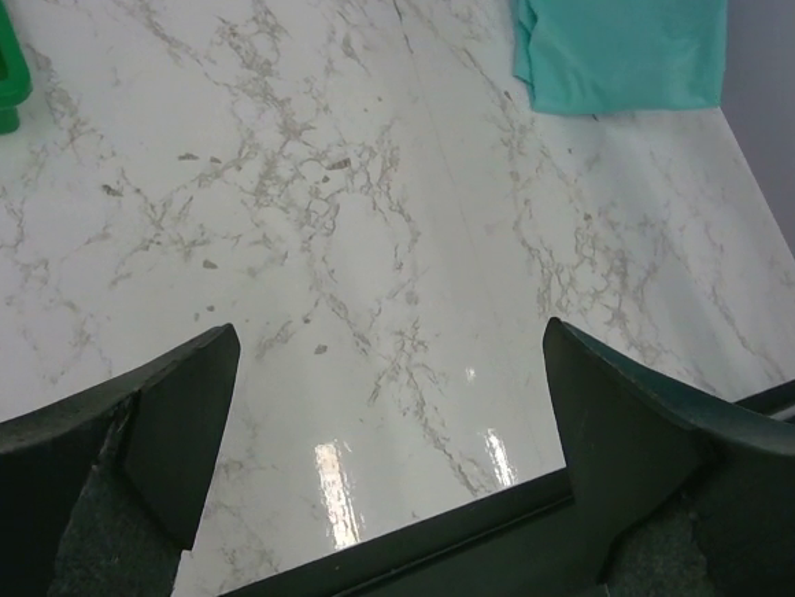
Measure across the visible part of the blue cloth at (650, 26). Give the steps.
Physical span ≈ 22.2 cm
Edge pixels: (516, 26), (725, 26)
Span in pixels = 725 - 516 = 209 px
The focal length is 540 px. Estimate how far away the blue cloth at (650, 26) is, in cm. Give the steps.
Distance from the camera = focal length · physical span / span in pixels = 540 · 22.2 / 209 = 57.4 cm
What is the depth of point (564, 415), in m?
0.132
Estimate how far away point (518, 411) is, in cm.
46.1
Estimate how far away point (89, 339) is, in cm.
34.8
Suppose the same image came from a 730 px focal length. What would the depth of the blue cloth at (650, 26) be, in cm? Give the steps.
Distance from the camera = focal length · physical span / span in pixels = 730 · 22.2 / 209 = 77.5 cm
